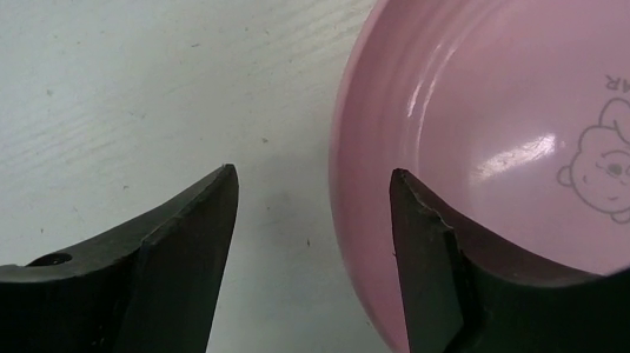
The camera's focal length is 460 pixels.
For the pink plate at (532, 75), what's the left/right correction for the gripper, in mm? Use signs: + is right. +75
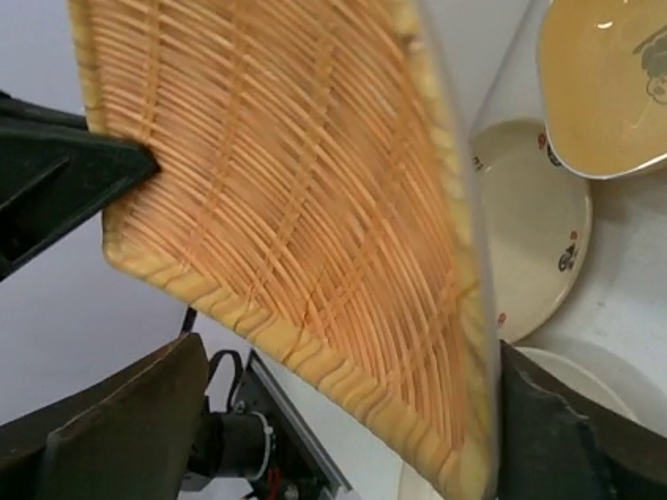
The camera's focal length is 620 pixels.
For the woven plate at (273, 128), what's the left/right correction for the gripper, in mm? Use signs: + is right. -26
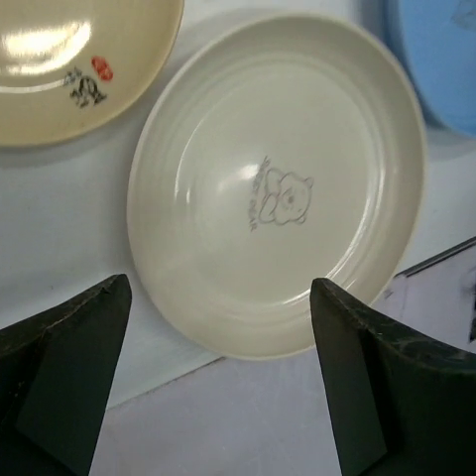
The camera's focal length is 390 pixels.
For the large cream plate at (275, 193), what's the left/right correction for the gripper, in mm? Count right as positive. +31
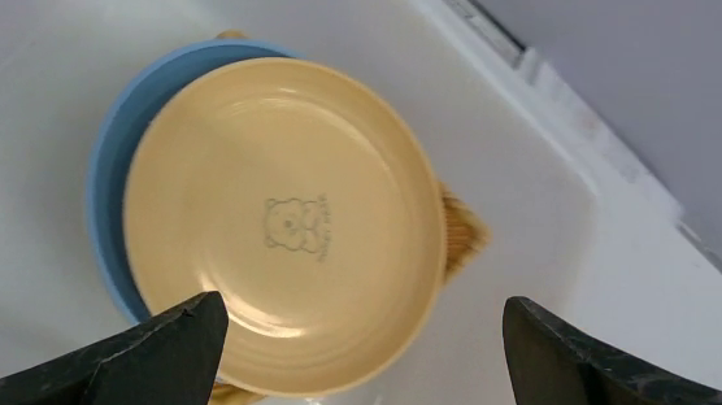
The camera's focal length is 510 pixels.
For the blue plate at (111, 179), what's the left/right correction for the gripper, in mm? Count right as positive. -123
